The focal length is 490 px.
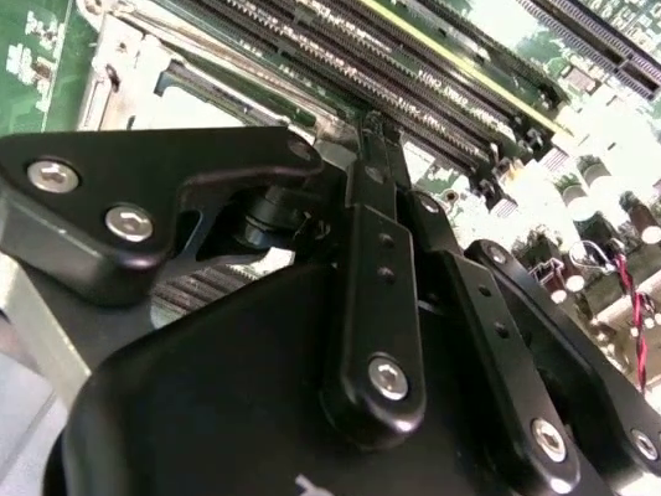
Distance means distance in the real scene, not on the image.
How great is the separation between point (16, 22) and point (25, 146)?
0.105m

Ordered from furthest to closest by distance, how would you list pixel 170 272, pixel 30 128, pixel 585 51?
1. pixel 30 128
2. pixel 585 51
3. pixel 170 272

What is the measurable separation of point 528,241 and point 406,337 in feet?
0.392

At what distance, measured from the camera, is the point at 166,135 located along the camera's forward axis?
0.097 m

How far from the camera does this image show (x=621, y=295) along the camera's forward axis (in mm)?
174

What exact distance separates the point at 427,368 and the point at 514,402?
0.050ft

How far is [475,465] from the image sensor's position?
0.074 metres

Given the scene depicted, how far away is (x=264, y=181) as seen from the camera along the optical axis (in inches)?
4.21

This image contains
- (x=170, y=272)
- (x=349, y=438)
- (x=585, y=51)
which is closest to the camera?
(x=349, y=438)

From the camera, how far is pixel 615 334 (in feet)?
0.590

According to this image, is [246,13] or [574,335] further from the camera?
[246,13]

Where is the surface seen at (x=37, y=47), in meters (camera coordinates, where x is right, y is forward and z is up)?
(-0.094, 0.154, 0.064)

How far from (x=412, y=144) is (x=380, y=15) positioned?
42mm

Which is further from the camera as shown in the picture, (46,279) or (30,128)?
(30,128)

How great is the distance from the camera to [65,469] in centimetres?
5.7

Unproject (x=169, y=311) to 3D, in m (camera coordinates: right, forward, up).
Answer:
(-0.074, 0.226, -0.029)

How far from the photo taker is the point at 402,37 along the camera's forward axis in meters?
0.138

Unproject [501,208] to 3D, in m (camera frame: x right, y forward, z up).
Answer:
(0.052, 0.150, 0.012)

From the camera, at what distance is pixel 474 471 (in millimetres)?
73

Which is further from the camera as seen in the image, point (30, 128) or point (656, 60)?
point (30, 128)

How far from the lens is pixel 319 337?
8.0 centimetres

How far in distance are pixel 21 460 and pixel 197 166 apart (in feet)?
0.457

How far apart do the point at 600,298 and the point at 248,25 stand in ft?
0.508
